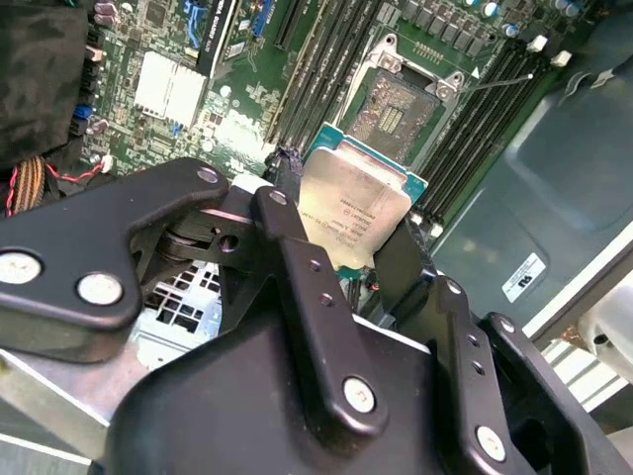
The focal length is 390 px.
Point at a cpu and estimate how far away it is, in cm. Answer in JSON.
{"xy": [351, 214], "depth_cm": 15.0}
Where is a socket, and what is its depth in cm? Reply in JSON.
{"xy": [406, 98], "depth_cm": 28.8}
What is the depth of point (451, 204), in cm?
32.6
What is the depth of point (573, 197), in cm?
22.3
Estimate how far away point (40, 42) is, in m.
0.217
